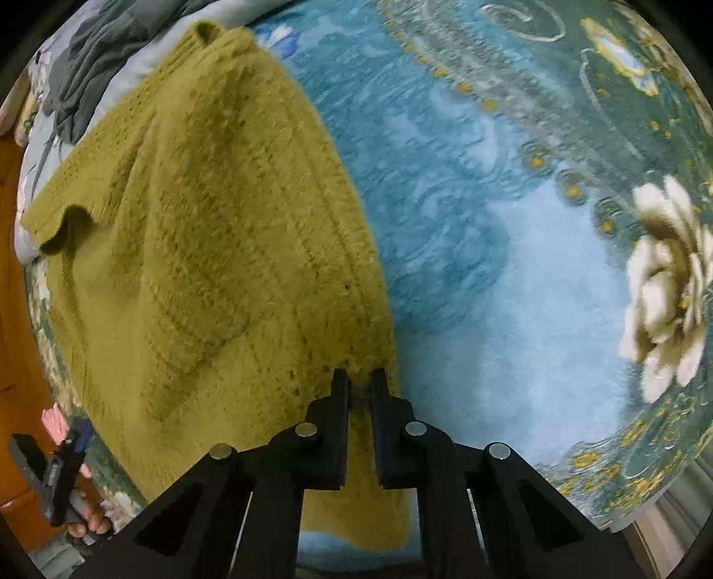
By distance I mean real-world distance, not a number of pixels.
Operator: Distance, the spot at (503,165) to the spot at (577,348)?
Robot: It's about 10.3 cm.
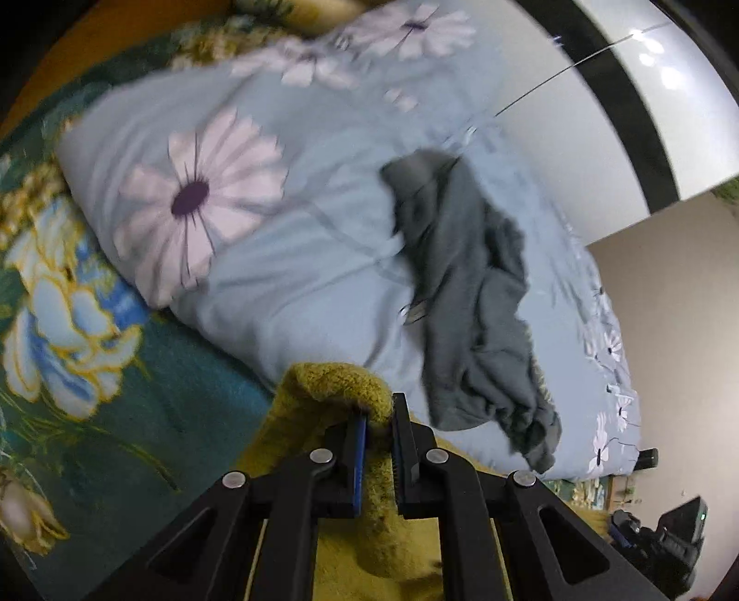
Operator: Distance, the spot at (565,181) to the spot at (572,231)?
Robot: It's about 41.7 cm.
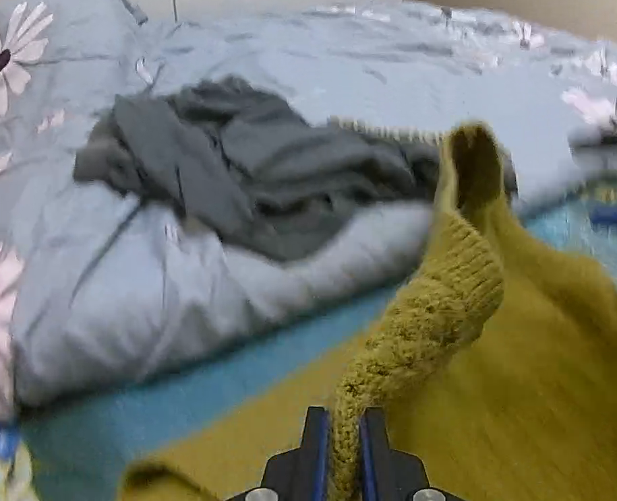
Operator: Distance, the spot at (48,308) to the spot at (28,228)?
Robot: It's about 14.2 cm.
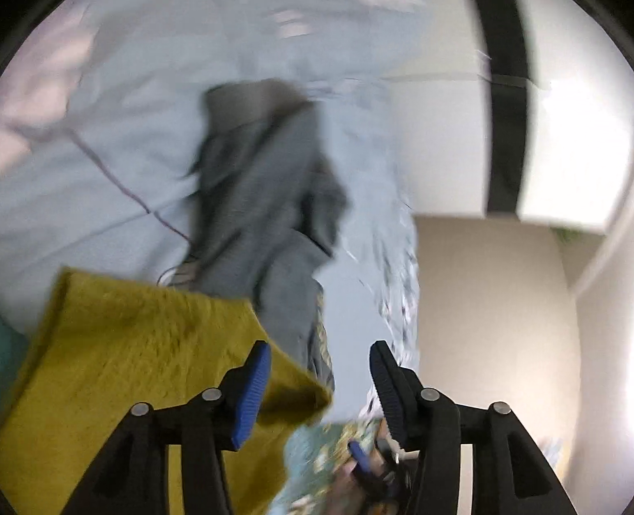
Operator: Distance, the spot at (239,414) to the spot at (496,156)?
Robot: It's about 159.8 cm.
